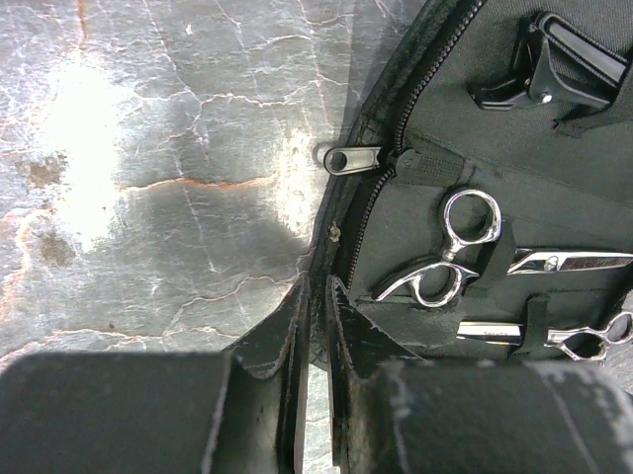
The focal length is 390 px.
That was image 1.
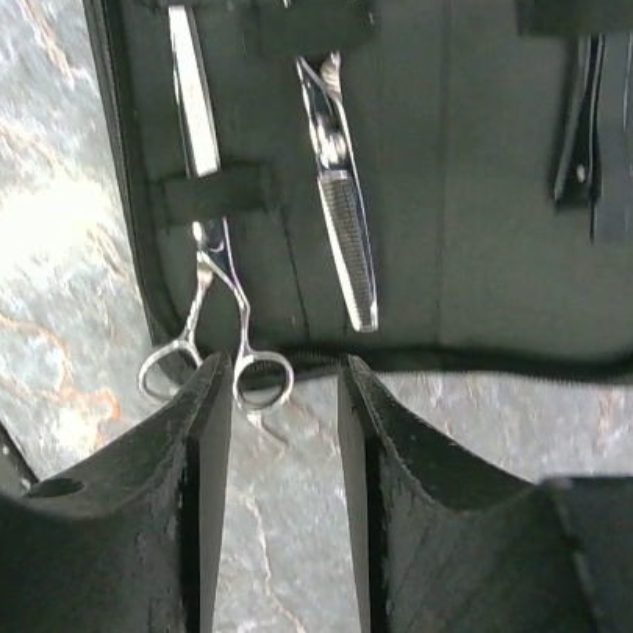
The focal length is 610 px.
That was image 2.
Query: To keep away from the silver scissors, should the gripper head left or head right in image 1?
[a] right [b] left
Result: b
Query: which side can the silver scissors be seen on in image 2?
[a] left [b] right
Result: a
